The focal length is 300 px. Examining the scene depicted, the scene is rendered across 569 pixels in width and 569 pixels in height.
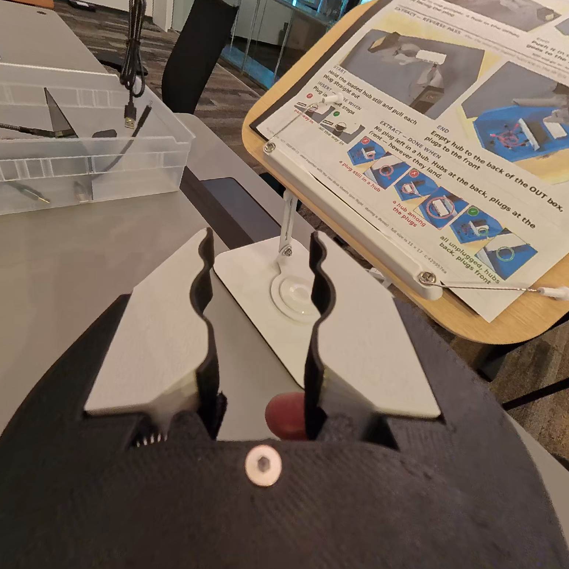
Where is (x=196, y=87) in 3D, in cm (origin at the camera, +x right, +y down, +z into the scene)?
(-31.1, -69.7, 96.4)

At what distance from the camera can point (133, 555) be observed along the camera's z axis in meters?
0.042

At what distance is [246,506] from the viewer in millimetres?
48

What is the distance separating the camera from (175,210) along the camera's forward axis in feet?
1.461

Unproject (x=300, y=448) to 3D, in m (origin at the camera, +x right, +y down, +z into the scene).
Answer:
(0.002, 0.028, 0.055)

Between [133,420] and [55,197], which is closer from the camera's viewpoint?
[133,420]

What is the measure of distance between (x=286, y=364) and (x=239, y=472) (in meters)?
0.300

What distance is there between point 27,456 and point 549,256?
302mm

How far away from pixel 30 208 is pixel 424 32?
49.2 centimetres

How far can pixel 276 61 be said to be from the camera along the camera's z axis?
14.710ft

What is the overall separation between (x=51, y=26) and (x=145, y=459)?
1.722 m

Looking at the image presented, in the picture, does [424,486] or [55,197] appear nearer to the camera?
[424,486]

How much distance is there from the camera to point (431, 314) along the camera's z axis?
0.816 ft

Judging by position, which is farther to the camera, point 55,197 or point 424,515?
point 55,197

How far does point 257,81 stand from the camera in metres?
3.692

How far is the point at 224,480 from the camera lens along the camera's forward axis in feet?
0.163

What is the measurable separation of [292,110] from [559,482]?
51.9cm

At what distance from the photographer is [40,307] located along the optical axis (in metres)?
0.284

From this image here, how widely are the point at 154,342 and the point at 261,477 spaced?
0.041 metres

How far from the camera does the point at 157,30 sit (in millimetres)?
3837

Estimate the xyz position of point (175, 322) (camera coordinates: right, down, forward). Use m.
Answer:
(-0.031, 0.010, 0.081)
